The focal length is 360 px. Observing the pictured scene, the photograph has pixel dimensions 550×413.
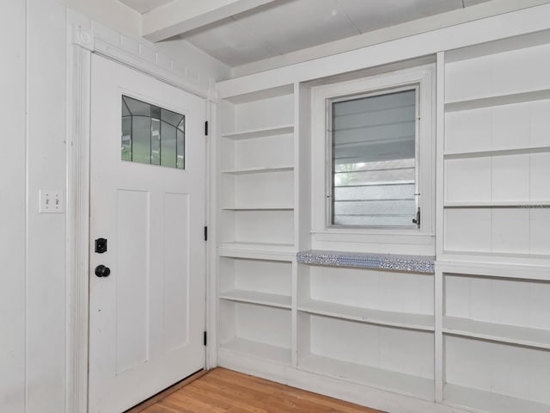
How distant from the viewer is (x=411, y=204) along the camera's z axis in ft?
8.48

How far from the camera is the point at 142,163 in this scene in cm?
241

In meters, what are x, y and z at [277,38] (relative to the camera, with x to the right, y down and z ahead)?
(0.02, -1.29, 2.76)

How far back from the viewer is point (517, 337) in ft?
6.63

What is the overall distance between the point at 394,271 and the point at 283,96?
1.67 metres

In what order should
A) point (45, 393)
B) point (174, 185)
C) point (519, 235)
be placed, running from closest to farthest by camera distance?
point (45, 393) → point (519, 235) → point (174, 185)

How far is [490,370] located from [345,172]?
1.64 meters

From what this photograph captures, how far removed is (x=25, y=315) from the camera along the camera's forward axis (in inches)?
71.0

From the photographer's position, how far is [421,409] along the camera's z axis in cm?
222

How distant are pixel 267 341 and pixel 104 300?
4.83 feet

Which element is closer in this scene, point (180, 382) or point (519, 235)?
point (519, 235)

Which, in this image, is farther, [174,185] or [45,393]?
[174,185]

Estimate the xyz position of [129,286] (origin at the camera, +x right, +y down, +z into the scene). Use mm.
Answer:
(-948, 523, 2328)

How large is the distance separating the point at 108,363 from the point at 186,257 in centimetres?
88

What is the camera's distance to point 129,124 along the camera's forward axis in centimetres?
235

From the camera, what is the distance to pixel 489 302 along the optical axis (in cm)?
230

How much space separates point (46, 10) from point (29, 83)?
41 centimetres

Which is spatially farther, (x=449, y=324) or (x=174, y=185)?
(x=174, y=185)

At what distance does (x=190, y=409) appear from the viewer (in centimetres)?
234

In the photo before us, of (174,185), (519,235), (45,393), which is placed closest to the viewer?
(45,393)

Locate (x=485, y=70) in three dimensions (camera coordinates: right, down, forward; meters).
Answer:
(1.35, -0.87, 2.30)

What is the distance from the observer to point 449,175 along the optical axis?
2.41m

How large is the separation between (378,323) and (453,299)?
0.53 meters
